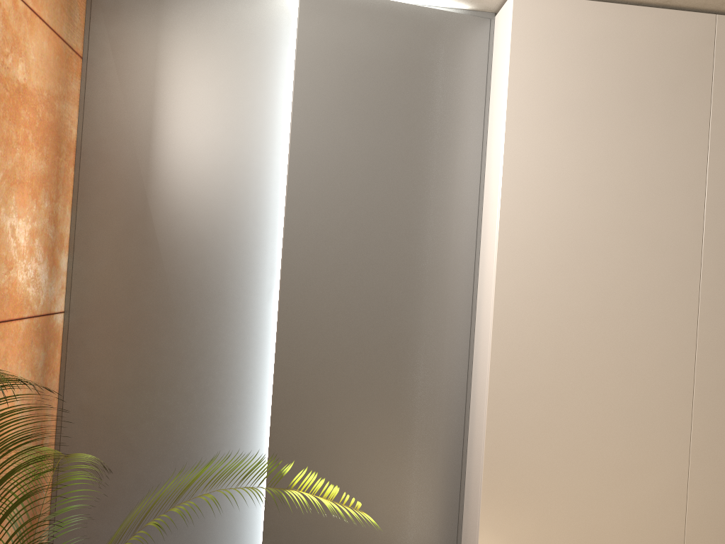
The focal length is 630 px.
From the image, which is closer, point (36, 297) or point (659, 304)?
point (36, 297)

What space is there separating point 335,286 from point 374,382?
0.40 metres

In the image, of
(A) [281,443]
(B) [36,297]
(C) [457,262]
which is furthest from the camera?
(C) [457,262]

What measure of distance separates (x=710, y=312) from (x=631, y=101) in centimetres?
86

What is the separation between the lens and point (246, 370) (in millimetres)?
2450

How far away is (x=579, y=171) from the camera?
92.4 inches

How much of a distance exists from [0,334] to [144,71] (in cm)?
113

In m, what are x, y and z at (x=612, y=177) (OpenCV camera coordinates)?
(0.94, -0.36, 2.36)

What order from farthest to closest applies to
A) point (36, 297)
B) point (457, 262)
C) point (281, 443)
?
point (457, 262)
point (281, 443)
point (36, 297)

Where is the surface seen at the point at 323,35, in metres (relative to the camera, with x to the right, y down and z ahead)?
(-0.15, -0.89, 2.36)

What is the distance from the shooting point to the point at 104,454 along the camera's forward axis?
7.88ft

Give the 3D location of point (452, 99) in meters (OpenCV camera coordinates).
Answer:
(0.36, -0.69, 2.50)

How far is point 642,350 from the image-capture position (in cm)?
237

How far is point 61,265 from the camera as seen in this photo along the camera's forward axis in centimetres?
233

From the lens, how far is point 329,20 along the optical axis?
7.77 ft

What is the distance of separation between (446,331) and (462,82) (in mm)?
996

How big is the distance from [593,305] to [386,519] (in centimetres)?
114

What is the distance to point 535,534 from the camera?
7.64ft

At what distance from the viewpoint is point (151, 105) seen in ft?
7.94

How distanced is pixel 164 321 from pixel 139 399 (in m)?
0.31

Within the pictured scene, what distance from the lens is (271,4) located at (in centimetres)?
246

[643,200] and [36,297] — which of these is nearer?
[36,297]
